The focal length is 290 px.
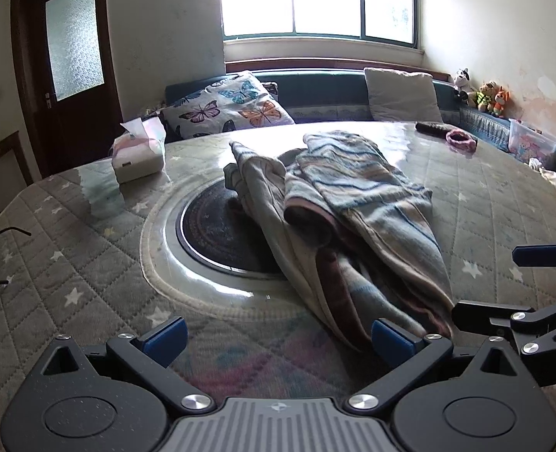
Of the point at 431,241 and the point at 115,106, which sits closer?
the point at 431,241

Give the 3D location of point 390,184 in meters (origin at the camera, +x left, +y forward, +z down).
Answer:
(-0.125, 0.301, -0.048)

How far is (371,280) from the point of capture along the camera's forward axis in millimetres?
200

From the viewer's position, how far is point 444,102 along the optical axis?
6.363 ft

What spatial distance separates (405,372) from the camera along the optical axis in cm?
6.9

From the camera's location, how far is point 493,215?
11.98 inches

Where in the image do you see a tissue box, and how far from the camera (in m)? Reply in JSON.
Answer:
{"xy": [137, 158], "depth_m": 0.421}

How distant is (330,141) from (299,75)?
1.62m

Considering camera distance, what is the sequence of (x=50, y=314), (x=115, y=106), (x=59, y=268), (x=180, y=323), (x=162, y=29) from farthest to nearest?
(x=115, y=106), (x=162, y=29), (x=59, y=268), (x=50, y=314), (x=180, y=323)

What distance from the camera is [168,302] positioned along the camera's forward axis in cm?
21.6

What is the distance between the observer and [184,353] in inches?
6.96

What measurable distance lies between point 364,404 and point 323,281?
0.486 feet

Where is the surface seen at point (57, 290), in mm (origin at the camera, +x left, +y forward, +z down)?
(230, 228, 61)

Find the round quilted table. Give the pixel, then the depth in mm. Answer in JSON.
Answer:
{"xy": [66, 249], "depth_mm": 286}

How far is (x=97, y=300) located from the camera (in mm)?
219

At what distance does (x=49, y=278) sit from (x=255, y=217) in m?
0.25

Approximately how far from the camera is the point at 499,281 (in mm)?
211

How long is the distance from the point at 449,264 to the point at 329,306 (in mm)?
138

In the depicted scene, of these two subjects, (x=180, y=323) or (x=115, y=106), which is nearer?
(x=180, y=323)
